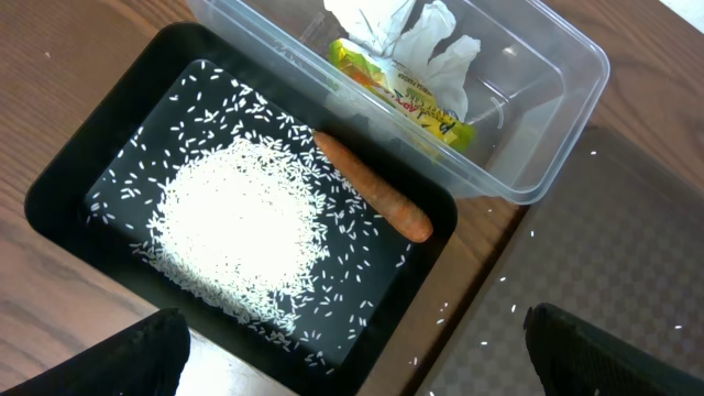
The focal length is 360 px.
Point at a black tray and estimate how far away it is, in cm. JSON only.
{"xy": [133, 108], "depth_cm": 28.3}
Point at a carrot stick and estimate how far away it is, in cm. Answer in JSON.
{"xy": [394, 207], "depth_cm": 29.2}
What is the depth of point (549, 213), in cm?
33.7
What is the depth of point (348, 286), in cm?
30.3
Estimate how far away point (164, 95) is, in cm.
29.9
